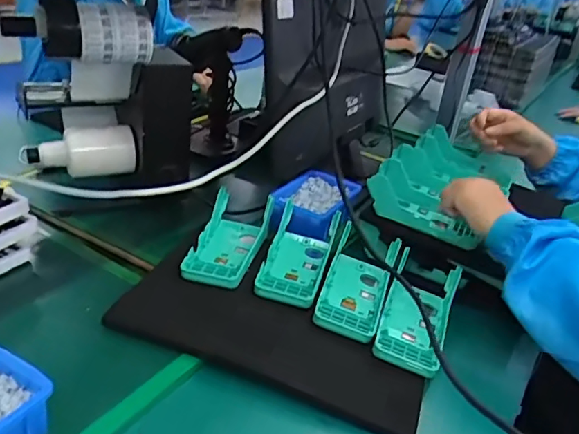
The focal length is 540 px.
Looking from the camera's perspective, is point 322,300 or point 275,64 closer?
point 322,300

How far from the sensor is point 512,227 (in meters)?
0.615

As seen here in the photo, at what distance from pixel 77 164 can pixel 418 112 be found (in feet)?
3.444

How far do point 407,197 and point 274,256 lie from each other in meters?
0.238

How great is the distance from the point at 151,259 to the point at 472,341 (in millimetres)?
435

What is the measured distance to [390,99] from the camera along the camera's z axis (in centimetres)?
164.4

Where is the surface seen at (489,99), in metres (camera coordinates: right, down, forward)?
(0.656, -0.387, 1.767)

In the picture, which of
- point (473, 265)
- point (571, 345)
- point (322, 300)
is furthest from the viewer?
point (473, 265)

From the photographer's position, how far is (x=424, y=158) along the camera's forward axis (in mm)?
889

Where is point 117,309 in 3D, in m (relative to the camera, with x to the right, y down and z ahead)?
(-0.185, 0.100, 0.581)

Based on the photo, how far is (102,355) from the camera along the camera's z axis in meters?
0.641

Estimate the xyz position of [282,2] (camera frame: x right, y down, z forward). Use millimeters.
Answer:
(-10, -307, 768)

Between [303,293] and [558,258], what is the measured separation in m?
0.284

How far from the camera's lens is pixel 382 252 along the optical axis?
76.4cm

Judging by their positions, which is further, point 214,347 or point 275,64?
point 275,64

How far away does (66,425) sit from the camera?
0.606 metres

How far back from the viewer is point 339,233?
2.541 feet

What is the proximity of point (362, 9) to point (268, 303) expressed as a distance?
0.591 metres

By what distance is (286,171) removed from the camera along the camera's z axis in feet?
2.938

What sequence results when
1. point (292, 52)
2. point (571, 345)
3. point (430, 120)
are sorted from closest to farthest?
point (571, 345), point (292, 52), point (430, 120)

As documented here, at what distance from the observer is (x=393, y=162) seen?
0.782m

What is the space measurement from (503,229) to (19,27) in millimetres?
602

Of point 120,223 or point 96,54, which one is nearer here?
point 96,54
